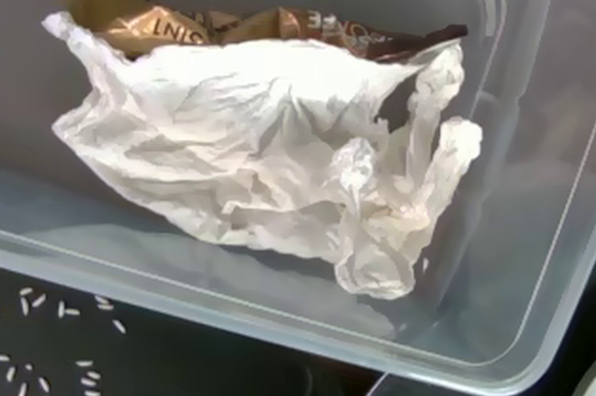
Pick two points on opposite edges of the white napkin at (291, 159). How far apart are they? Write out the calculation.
True span ≈ 15.8 cm
Opposite edges: (68, 144), (463, 172)
Span in the image = √((463 - 68)² + (172 - 144)²) = 396 px
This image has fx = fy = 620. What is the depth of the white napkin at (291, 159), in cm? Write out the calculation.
Depth = focal length · true span / span in the image = 620 · 15.8 / 396 = 24.7 cm
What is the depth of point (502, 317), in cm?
21.9
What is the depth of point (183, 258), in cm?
24.3
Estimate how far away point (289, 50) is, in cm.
22.7
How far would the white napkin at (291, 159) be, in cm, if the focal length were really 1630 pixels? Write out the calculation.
Depth = focal length · true span / span in the image = 1630 · 15.8 / 396 = 65.0 cm
